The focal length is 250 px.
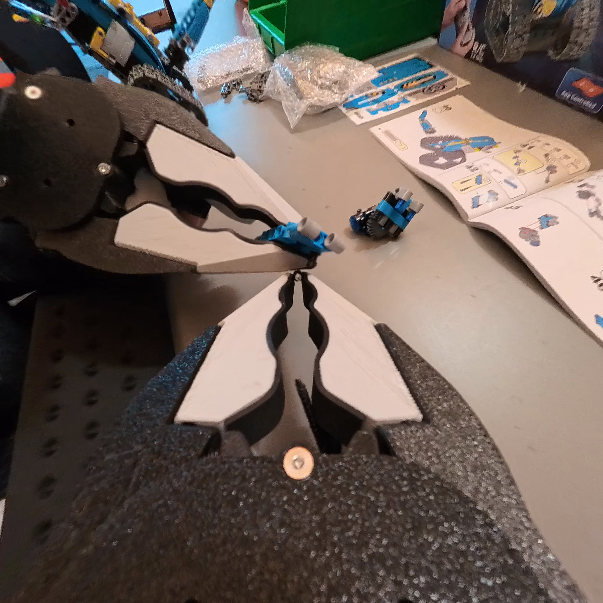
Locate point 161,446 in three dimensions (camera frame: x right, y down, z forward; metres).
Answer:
(-0.032, 0.033, 0.058)

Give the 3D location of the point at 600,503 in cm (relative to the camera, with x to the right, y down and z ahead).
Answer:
(15.5, 10.5, 13.1)

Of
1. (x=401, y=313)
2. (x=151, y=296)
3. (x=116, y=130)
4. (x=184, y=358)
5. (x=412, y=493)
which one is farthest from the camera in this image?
(x=151, y=296)

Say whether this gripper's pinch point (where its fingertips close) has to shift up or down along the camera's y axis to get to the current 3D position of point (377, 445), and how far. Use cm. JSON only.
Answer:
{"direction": "down", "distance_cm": 4.8}

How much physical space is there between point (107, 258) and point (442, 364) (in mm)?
210

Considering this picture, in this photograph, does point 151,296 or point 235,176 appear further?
point 151,296

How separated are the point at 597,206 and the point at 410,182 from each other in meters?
0.146

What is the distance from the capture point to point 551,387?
16.0 centimetres

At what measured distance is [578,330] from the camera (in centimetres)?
17.4

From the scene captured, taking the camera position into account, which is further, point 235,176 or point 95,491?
point 235,176

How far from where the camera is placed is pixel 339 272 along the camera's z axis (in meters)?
0.224

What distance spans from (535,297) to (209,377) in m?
0.234

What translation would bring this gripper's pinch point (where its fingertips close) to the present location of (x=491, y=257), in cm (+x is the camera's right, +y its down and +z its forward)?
(15.9, -2.1, 5.8)

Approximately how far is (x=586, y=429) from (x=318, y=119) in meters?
0.412

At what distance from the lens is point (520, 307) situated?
187 mm

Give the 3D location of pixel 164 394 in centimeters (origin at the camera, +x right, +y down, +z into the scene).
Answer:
(-3.8, 2.5, 6.9)

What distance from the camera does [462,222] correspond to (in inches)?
9.17

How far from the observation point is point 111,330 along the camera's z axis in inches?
7.76

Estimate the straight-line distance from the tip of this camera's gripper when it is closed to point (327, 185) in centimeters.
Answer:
17.6

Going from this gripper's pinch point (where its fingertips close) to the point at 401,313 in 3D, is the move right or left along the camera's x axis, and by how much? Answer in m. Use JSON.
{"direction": "right", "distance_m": 0.079}

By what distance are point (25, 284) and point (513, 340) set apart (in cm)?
38.8

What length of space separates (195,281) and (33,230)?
0.403ft

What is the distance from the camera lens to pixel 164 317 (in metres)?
0.218

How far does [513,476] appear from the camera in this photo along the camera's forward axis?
0.468 ft

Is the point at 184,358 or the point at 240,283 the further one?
the point at 240,283

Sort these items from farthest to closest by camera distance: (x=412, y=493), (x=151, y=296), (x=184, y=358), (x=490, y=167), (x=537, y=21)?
(x=537, y=21) > (x=490, y=167) > (x=151, y=296) > (x=184, y=358) > (x=412, y=493)

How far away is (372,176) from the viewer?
0.920 ft
